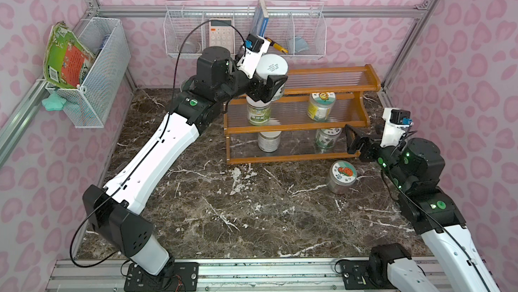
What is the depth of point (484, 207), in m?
0.776
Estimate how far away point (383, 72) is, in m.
1.210
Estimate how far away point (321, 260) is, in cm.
78.2
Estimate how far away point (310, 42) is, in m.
1.038
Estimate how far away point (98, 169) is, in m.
1.008
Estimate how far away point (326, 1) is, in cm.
97.0
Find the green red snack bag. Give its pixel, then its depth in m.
(67, 62), 0.755 m
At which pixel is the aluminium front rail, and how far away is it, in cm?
(307, 282), 74.1 cm
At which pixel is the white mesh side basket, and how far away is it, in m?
(89, 105), 0.742 m
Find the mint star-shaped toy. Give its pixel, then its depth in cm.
(54, 102), 63.9 cm
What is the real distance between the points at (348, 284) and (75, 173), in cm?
90.0
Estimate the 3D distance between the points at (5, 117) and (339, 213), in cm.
95.7
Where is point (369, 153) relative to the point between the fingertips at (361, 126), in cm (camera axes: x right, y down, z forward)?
-2.1, 5.8, -8.7
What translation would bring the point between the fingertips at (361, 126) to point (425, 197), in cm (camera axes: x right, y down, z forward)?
3.4, 12.4, -20.3
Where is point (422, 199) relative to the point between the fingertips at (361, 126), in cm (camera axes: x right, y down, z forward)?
2.5, 12.7, -20.9
